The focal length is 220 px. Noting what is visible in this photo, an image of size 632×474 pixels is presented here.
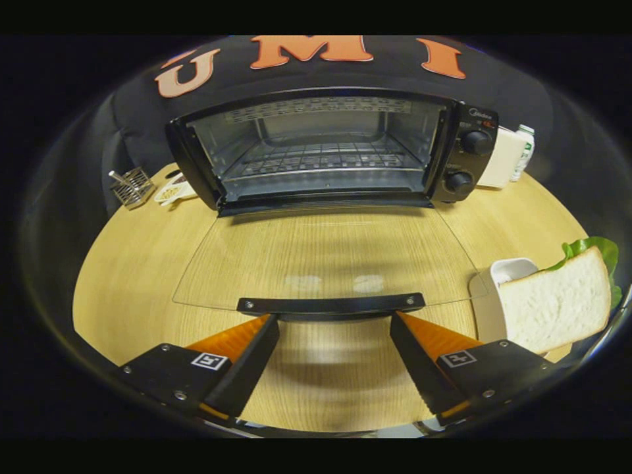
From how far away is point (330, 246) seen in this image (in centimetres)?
25.8

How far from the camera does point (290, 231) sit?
11.06 inches

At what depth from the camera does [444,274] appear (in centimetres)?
21.5

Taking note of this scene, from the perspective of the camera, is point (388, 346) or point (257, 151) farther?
point (257, 151)

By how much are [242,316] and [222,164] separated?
22.7 centimetres

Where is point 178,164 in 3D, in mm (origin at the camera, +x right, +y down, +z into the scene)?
(-172, -104, 213)

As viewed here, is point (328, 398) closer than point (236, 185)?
Yes

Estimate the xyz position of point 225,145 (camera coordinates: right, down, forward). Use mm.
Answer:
(-133, -150, 265)

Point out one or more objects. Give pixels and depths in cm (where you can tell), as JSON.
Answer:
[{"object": "round wooden table", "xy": [132, 277]}, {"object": "white plate", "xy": [487, 309], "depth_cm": 14.4}, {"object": "small wire rack", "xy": [132, 186]}, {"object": "small bottle", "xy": [526, 151]}, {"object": "small white dish", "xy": [174, 192], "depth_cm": 39.3}, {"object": "black toaster oven", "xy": [329, 148]}]

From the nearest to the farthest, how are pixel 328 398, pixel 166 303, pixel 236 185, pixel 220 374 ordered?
pixel 220 374, pixel 328 398, pixel 166 303, pixel 236 185

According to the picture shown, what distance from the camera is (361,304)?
15.5cm

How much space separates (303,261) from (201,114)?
0.742 ft

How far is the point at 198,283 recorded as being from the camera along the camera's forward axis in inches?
9.56

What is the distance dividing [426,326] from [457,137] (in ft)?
0.69

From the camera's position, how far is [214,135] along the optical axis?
0.23 meters

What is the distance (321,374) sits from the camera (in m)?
0.16

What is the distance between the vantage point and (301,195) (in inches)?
11.16

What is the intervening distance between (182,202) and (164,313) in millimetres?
254
